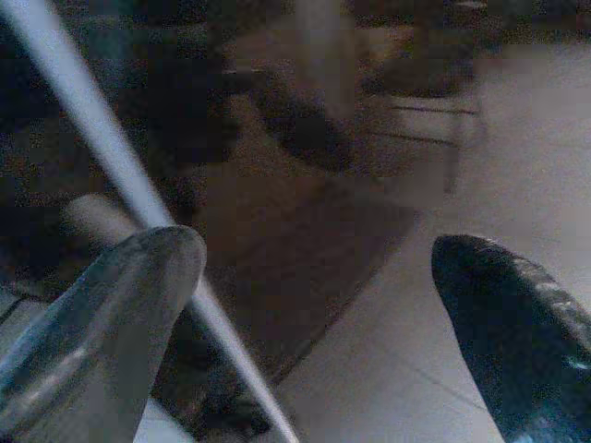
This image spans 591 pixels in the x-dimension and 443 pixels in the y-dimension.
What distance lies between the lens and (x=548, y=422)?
0.063 metres

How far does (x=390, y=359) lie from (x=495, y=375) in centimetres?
79.7

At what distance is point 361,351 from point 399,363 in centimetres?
8.3

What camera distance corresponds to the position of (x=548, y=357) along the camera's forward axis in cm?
6.0

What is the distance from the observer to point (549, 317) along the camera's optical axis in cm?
6.2

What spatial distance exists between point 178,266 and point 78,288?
27mm

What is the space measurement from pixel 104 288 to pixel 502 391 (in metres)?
0.075

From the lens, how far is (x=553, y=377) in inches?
2.37

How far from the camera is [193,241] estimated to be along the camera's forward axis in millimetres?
101

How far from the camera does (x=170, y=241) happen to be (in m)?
0.086

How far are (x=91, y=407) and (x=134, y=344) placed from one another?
0.036 feet

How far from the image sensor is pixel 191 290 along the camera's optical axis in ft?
0.345

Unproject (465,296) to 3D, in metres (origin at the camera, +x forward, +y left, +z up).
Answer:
(0.083, -0.038, -0.018)

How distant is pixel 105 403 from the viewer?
61 millimetres

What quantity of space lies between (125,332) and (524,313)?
0.227 feet

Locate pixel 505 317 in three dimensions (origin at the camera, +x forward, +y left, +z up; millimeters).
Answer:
(70, -39, -19)

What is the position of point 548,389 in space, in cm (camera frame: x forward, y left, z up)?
(6.2, -4.2, -2.9)

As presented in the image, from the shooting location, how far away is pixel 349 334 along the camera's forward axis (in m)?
0.846
